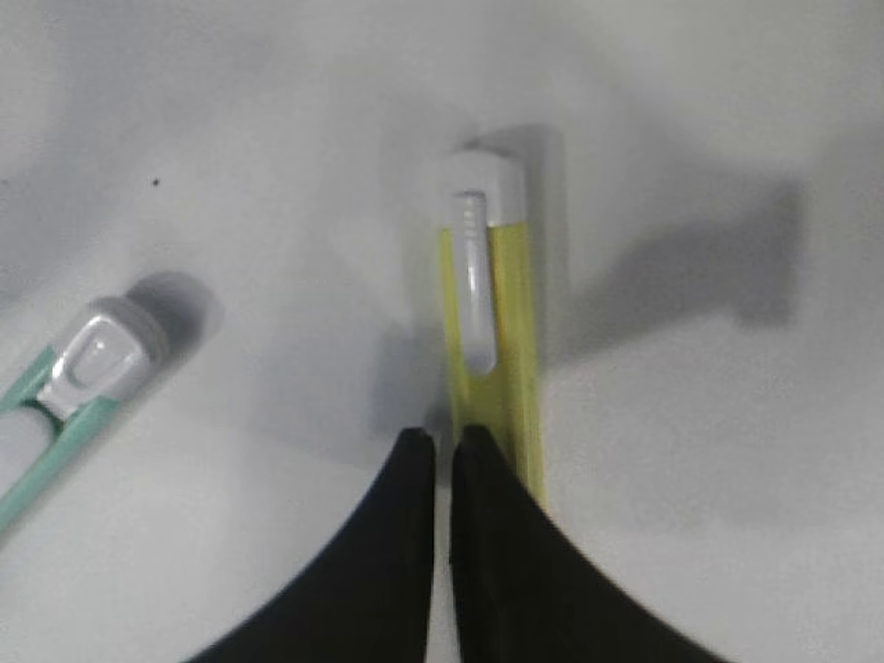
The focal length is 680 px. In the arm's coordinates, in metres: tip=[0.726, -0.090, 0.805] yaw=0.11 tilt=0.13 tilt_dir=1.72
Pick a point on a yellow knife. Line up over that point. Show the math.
Yellow knife: pixel (493, 333)
Spot straight below the gripper: (437, 426)
Error right in the image ≈ 0.010 m
Error up in the image ≈ 0.019 m
Image right, in the arm's axes = (cos(yaw), sin(yaw)) = (cos(0.11), sin(0.11)) = (0.994, 0.110)
Image up, in the arm's axes = (-sin(yaw), cos(yaw)) = (-0.110, 0.994)
Move = error right × image right + error up × image up = 0.010 × (0.994, 0.110) + 0.019 × (-0.110, 0.994) = (0.008, 0.020) m
New position = tip + move = (0.726, -0.090) + (0.008, 0.020) = (0.734, -0.070) m
Length of the move = √(0.008² + 0.020²) = 0.022 m
Lined up before the move (within 0.02 m)? 0.022 ≥ 0.02, so no
